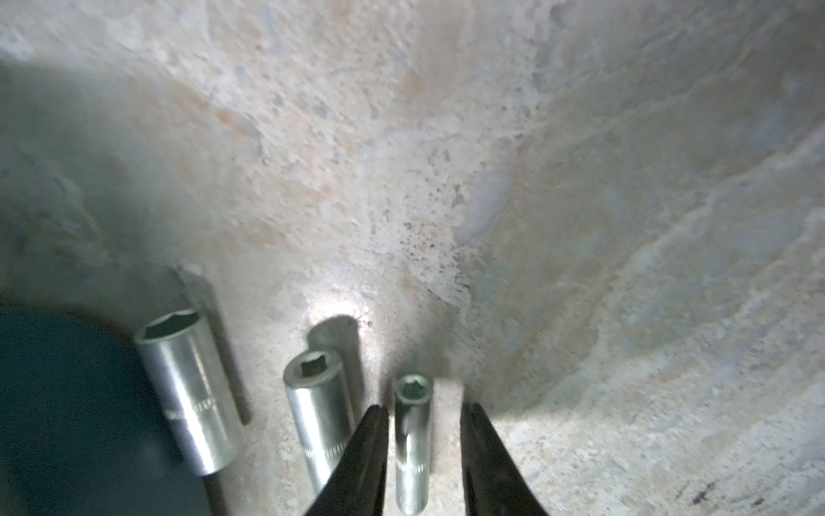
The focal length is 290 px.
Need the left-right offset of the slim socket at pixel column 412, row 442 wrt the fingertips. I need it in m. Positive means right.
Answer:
-0.002
